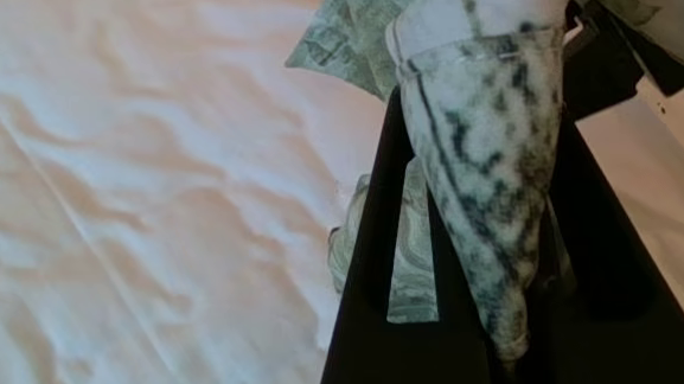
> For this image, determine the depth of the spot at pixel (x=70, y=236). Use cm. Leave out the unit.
47.4
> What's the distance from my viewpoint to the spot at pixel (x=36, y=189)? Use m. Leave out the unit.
0.484
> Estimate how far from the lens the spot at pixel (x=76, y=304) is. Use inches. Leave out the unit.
18.4
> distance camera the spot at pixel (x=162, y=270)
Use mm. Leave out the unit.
465
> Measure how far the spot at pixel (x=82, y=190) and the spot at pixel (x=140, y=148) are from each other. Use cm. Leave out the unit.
4.2
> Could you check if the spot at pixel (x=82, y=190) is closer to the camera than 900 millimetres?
Yes.
